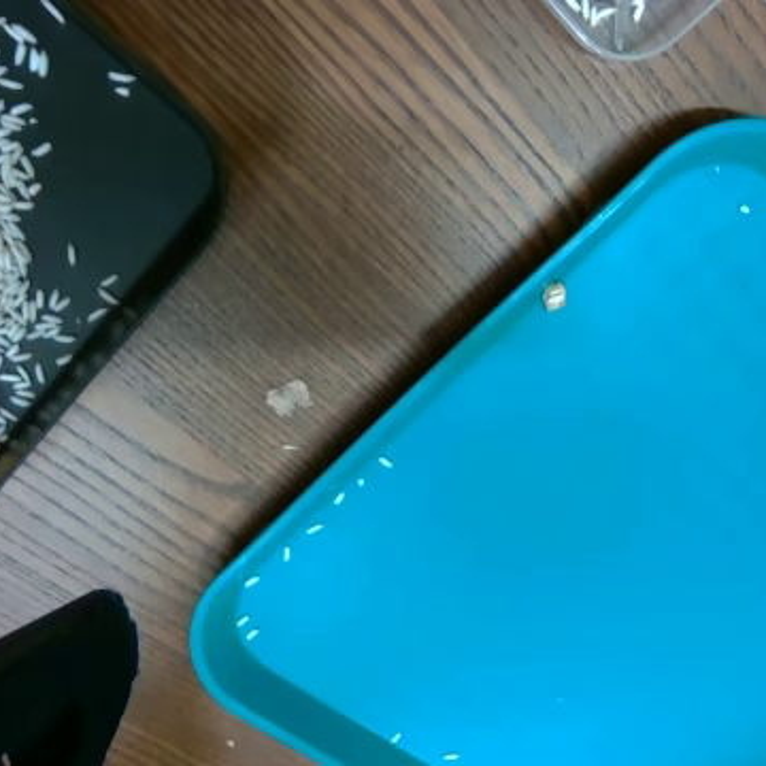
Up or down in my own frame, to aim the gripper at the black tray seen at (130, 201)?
Move up.
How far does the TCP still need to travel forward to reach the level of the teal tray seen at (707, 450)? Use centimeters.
About 17.0 centimeters along the axis.
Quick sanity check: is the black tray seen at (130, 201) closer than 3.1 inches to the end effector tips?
No.
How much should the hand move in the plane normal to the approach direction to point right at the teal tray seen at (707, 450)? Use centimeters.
Go 9.8 centimeters to the right and 7.5 centimeters down.
